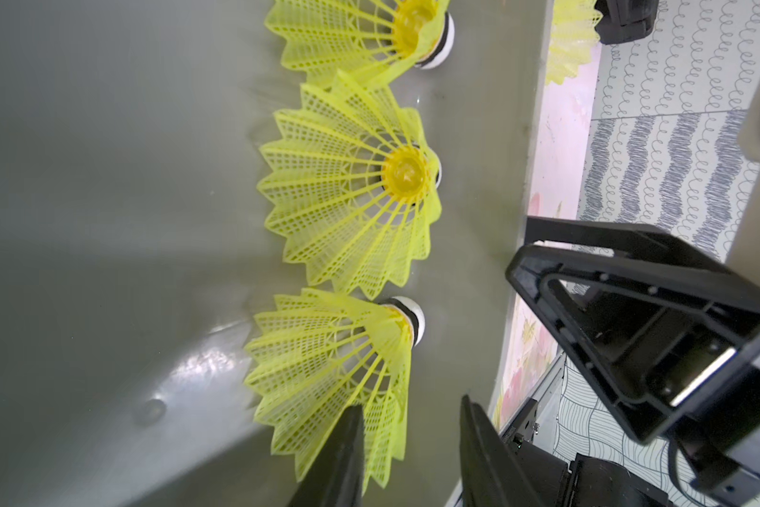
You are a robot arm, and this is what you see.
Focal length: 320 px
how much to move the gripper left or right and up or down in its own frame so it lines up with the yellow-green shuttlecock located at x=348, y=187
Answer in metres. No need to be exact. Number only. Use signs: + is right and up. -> [-0.03, 0.05]
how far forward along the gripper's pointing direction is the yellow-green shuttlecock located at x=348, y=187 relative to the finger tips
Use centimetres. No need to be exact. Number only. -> 7
